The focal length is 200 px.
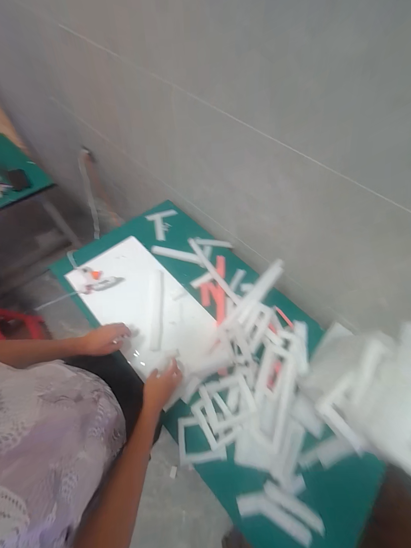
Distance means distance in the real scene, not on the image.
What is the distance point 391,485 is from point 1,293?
2303 mm

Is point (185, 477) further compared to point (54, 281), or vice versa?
point (54, 281)

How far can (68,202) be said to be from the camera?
1.639 m

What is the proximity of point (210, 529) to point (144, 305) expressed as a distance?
3.933 feet

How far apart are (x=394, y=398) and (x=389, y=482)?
0.646 meters

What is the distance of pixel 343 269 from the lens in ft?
2.045

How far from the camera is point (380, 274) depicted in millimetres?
570

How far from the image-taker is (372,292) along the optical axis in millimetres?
607

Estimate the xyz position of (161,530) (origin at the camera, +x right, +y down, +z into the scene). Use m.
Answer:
(-0.221, 1.275, 0.982)

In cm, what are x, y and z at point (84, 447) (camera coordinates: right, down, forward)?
(-17.9, 25.7, 29.2)

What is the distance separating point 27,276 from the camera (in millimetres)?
1541

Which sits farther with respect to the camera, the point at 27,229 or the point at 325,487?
the point at 27,229

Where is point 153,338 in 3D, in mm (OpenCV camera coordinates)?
(-179, 223, 680)

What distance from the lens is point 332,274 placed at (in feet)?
2.144

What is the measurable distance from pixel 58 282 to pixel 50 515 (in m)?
1.734

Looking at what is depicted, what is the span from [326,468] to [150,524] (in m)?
1.037

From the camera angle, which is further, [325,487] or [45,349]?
[325,487]

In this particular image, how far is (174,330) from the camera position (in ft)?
2.269

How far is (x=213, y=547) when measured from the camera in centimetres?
93.9

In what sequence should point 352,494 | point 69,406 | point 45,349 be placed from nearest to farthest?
point 69,406, point 45,349, point 352,494

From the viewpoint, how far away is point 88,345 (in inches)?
19.82

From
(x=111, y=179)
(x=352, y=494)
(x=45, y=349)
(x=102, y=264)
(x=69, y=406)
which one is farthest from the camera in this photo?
(x=111, y=179)

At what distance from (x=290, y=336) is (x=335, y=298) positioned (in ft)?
0.758
